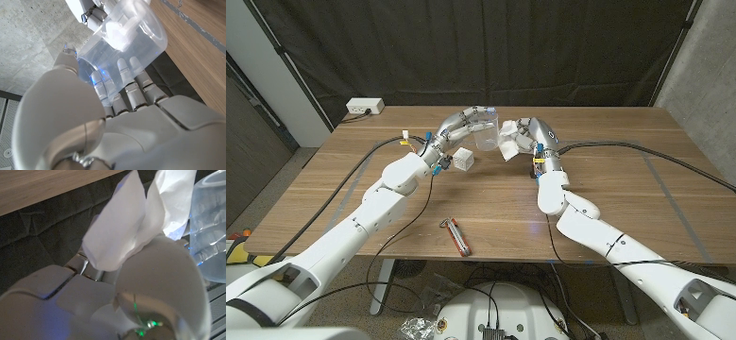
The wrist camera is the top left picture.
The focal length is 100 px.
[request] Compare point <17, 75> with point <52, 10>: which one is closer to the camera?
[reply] Point <52, 10>.
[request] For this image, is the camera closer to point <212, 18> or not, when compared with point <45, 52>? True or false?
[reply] True.
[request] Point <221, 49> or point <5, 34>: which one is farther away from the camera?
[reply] Point <5, 34>.
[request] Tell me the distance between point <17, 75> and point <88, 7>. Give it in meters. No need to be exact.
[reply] About 1.14 meters.
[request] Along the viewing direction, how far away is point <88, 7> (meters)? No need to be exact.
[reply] About 0.21 meters.
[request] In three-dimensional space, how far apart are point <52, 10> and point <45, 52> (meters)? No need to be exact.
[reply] About 0.33 meters.
